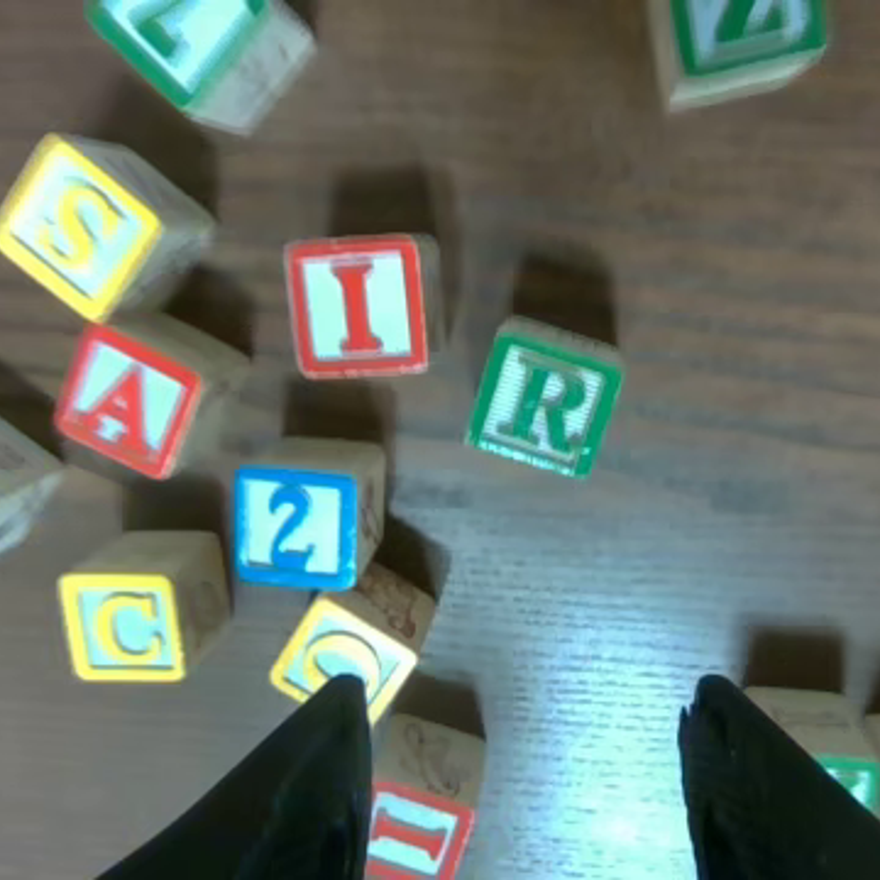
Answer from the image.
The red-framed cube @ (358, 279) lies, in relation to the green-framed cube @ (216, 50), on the right side of it in the image.
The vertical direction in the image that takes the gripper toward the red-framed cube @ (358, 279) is up.
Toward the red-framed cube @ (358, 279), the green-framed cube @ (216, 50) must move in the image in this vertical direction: down.
